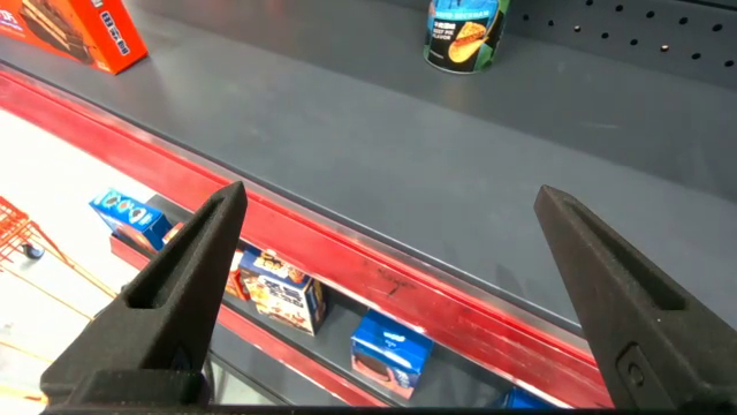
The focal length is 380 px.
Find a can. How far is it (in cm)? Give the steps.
Location: (464, 21)
Endpoints: (425, 36), (500, 36)
Size in pixels = 500 − 425 = 75 px
Actual size ≈ 6.9 cm
Depth = focal length × actual size ÷ size in pixels = 380 × 6.9 ÷ 75 = 35.0 cm
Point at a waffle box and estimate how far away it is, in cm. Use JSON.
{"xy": [285, 292], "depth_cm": 51.4}
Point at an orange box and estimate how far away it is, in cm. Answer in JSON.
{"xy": [83, 29], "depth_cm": 31.9}
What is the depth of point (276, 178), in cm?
27.9
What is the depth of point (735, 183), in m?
0.303
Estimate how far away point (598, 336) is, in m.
0.095
